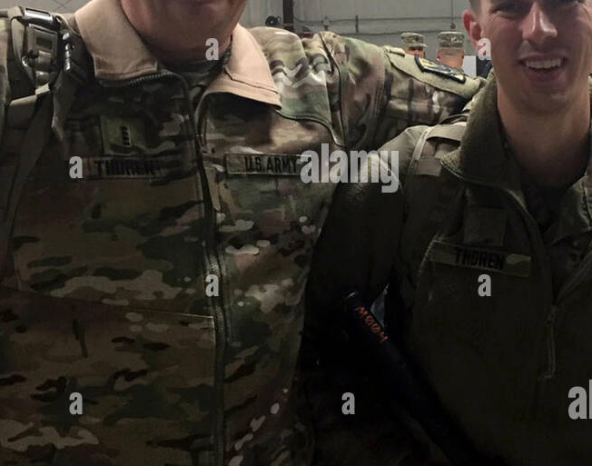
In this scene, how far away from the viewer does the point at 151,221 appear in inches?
53.6

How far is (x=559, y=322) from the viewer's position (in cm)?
138

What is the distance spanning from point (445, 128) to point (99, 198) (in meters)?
0.64

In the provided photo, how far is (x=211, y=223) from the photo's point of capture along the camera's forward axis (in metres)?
1.37

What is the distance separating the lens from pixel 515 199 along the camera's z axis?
1375mm

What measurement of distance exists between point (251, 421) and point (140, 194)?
1.47ft

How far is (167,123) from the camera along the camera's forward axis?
1.37 metres

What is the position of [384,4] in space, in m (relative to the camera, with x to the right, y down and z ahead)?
(1.13, -2.91, 10.03)

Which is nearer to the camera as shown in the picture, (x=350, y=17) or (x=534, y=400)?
(x=534, y=400)

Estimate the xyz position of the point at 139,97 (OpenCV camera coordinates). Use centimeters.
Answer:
(-26, -23, 137)

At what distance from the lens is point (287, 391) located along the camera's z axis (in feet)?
4.95

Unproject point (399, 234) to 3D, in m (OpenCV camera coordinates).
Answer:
(0.20, 0.00, 1.50)

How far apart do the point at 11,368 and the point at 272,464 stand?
0.49 m

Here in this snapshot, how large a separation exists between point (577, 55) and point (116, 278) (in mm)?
869

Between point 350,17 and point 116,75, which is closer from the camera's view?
point 116,75

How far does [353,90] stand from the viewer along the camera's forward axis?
1.57m

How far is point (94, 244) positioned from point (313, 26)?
9.04m

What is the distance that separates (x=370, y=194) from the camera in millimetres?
1477

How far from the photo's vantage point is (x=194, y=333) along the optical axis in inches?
53.6

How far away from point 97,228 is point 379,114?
1.95 feet
